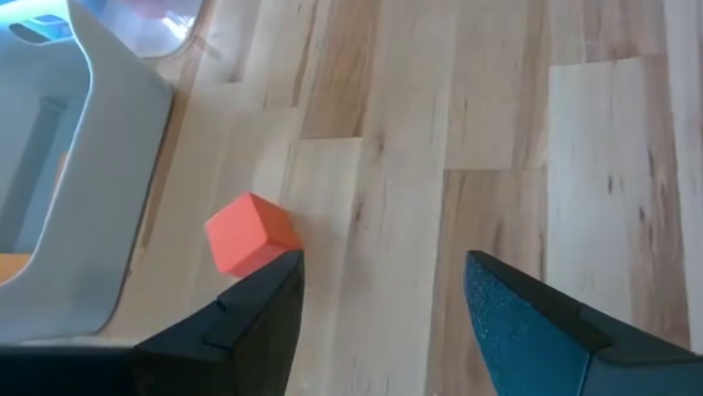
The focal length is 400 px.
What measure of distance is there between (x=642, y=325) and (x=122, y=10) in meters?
0.42

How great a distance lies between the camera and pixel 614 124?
16.5 cm

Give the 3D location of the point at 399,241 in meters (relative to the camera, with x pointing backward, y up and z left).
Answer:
(-0.188, -0.020, -0.022)

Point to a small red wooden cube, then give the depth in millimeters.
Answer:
[250, 234], 184 millimeters

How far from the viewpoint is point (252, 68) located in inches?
10.41

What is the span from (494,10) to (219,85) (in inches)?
6.99

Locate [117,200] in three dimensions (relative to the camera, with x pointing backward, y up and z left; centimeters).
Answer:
(-24.2, -0.2, 14.1)

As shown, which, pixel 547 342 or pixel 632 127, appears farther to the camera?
pixel 632 127

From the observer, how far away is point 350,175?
210 mm

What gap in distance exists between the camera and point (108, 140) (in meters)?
0.23

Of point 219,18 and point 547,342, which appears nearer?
point 547,342

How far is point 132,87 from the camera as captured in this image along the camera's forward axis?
24.9cm

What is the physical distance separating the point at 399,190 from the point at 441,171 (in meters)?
0.02

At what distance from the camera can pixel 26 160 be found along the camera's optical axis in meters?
0.31

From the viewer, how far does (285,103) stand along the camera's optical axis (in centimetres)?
24.4

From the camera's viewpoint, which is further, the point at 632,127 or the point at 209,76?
the point at 209,76

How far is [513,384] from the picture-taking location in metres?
0.08

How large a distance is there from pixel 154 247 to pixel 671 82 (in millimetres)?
279
